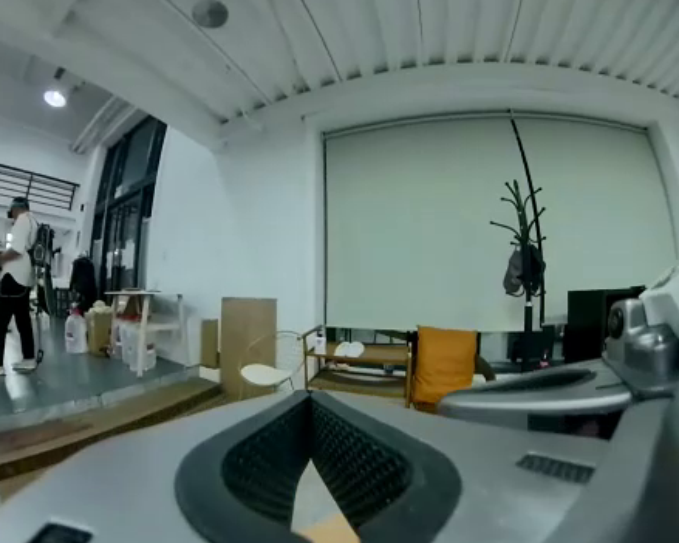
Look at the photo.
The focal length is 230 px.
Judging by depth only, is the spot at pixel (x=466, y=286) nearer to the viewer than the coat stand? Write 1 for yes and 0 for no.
0
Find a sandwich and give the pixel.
I don't see a sandwich.
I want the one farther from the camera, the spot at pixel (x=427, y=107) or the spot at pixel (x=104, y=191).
the spot at pixel (x=104, y=191)
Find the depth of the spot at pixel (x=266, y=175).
around 6.6 feet
